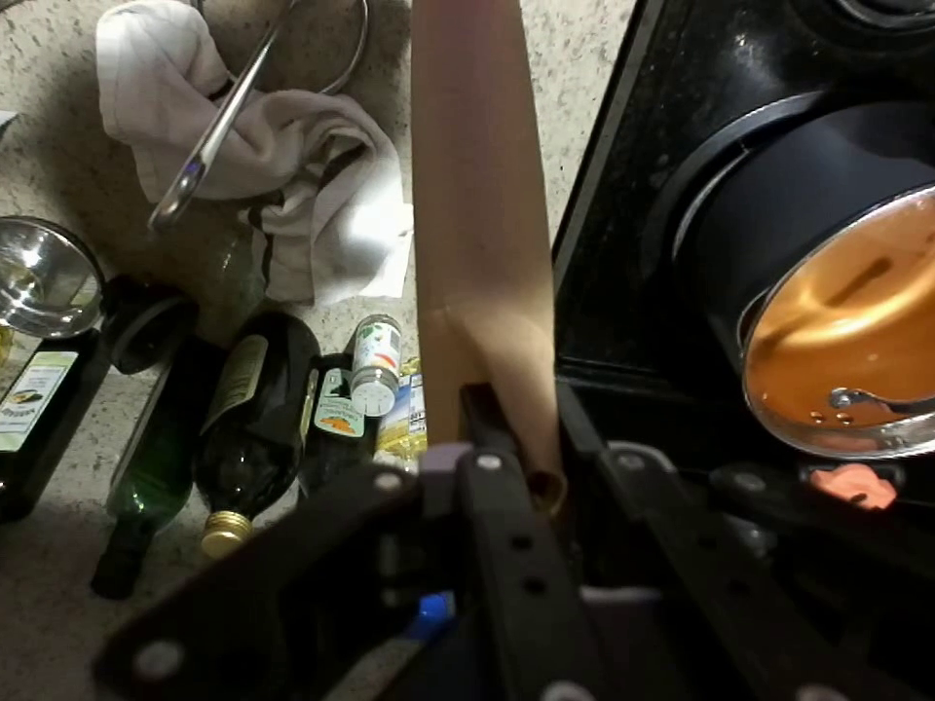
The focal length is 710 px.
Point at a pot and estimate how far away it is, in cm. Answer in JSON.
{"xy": [879, 241], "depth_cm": 56.1}
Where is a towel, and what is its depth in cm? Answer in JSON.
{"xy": [308, 154], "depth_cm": 55.6}
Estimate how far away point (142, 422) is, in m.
0.676
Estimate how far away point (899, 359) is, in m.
0.574
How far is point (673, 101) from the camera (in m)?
0.521
